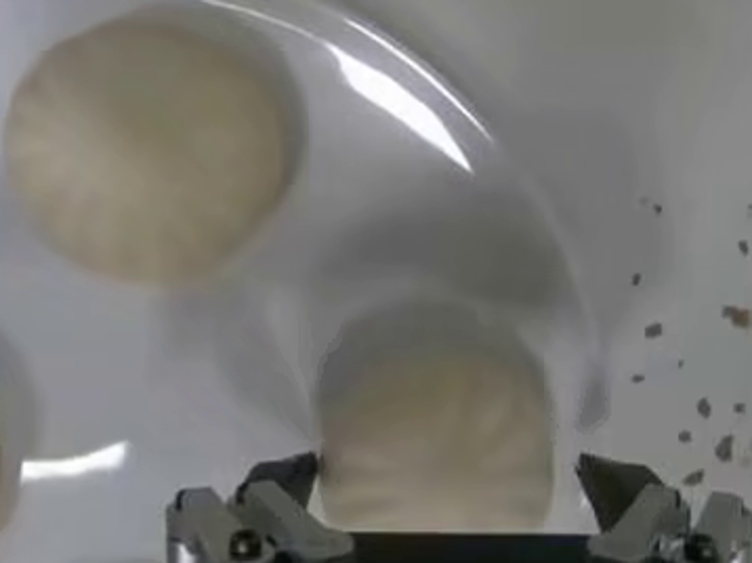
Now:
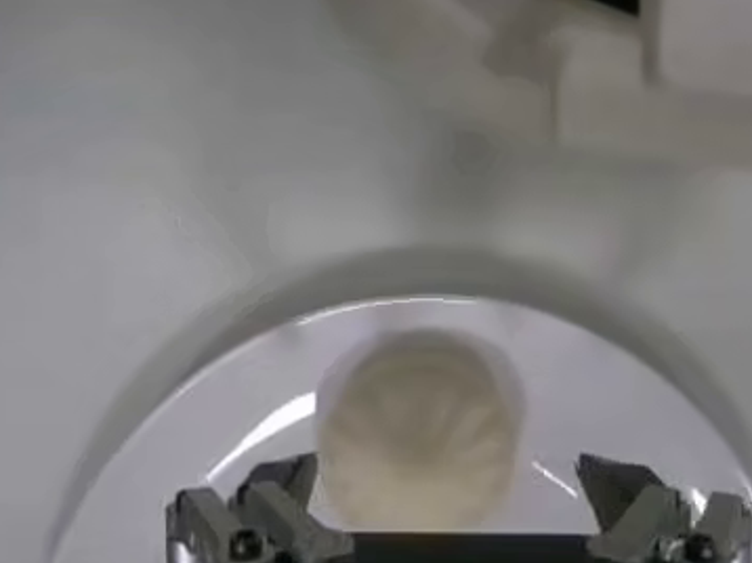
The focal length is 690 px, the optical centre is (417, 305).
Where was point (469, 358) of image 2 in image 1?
[238, 62]
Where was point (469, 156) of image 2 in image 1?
out of view
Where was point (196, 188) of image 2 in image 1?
out of view
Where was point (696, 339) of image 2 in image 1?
[527, 103]
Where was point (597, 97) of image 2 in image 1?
out of view
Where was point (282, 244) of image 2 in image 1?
out of view
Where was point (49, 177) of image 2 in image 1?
out of view
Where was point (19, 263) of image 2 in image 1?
out of view
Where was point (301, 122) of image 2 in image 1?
out of view
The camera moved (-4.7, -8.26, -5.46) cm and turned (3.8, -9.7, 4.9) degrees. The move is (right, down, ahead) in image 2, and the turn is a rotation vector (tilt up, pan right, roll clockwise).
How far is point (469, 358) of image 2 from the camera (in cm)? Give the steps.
Match in image 1: (238, 62)
Lens distortion: small
With the camera's turn undone = (238, 62) rotated by (-3.8, 9.7, -4.9) degrees = (344, 129)
Shift in y = 129 - 358 = -229 px
Pixels from centre = 129 - 305 = -176 px
Depth = (focal length * move down - pixels from centre * move ahead) / shift = (690 * (-8.26) - (-176) * (-5.46)) / (-229) = (-5699.4 - 960.96) / (-229) = -6660.36 / (-229) = 29.1 cm
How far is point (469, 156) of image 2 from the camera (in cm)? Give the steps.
Match in image 1: out of view, so can't triangulate
Depth ~ 31.8 cm
